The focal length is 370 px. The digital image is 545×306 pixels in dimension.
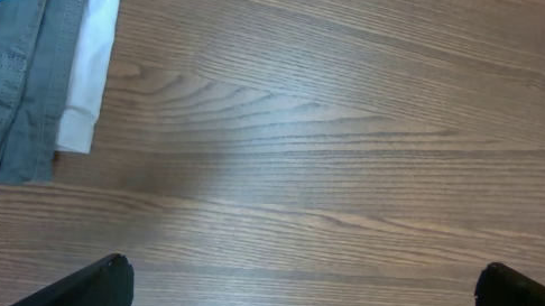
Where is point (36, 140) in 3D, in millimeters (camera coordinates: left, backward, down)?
(193, -316, -10)

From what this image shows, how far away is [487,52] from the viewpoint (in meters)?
0.443

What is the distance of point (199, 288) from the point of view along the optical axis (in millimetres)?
396

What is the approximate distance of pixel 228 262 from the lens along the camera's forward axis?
1.311 feet

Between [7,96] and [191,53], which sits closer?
[7,96]

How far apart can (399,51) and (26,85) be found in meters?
0.371

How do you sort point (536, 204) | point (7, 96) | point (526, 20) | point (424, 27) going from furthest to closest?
point (536, 204) > point (526, 20) > point (424, 27) > point (7, 96)

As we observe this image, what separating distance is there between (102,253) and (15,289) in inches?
3.10

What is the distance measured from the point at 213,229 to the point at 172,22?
214mm

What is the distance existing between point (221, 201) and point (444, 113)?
0.291 meters

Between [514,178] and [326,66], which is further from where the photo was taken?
[514,178]

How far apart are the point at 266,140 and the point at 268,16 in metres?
0.132

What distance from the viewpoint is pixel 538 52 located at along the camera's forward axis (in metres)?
0.460

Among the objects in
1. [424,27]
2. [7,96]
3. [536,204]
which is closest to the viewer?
[7,96]

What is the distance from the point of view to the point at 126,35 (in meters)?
0.361

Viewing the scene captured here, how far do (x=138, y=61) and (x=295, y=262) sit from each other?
0.270 m

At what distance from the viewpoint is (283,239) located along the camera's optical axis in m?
0.410

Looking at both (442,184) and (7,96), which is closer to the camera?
(7,96)

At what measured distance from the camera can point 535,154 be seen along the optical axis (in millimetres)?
473

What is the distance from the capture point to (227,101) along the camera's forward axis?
385mm

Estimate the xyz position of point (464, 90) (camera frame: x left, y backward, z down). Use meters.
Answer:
(-0.245, -0.442, -0.080)

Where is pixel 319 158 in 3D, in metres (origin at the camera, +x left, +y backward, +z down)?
(-0.053, -0.410, 0.006)

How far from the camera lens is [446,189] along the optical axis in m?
0.449
